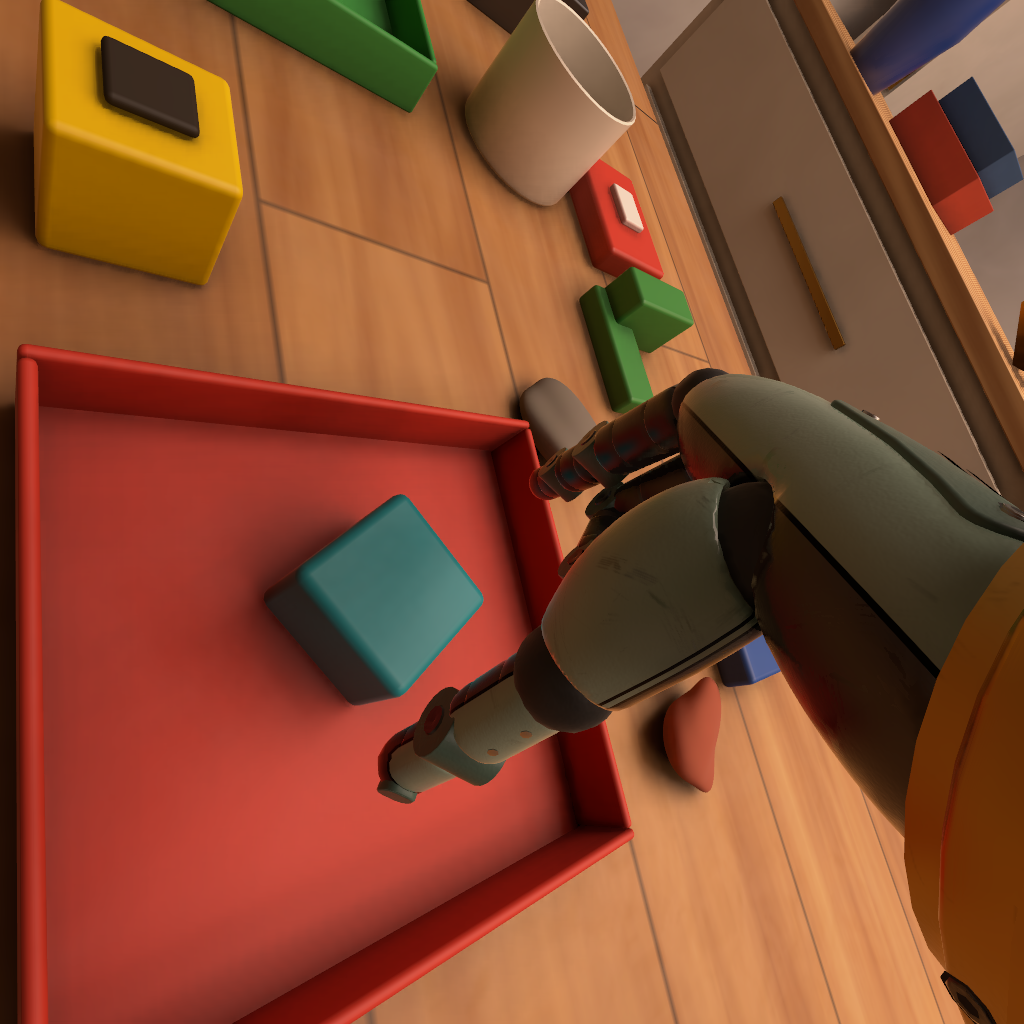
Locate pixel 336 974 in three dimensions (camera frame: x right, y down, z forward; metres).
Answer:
(-0.049, 0.129, 0.157)

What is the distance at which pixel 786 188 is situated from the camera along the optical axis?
1.180 meters

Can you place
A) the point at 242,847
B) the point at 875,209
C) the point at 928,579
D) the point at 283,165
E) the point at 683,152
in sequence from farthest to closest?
the point at 683,152, the point at 875,209, the point at 283,165, the point at 242,847, the point at 928,579

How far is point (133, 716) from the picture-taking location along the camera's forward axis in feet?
0.500

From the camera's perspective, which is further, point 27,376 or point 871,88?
point 871,88

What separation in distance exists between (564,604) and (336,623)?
98 mm

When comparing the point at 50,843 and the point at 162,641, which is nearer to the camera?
the point at 50,843

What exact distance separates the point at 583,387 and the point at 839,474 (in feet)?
0.992

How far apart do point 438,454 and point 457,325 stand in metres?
0.088

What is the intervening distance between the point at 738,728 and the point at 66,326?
37.7 cm

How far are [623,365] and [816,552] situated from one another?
0.322 m

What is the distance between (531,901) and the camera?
180 mm

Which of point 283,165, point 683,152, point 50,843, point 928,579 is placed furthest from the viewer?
point 683,152

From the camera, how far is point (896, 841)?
1.397ft

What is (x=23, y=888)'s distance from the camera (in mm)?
111

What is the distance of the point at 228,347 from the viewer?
21.2cm

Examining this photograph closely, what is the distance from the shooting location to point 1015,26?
5.756 ft

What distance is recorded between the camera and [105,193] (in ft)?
0.552

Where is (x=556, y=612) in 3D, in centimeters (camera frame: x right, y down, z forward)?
(0.7, 1.6, 8.9)

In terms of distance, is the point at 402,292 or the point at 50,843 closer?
the point at 50,843

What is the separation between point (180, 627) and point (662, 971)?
0.245m

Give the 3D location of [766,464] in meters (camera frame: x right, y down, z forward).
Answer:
(0.035, -0.007, 0.078)

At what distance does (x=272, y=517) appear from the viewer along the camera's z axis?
196 mm
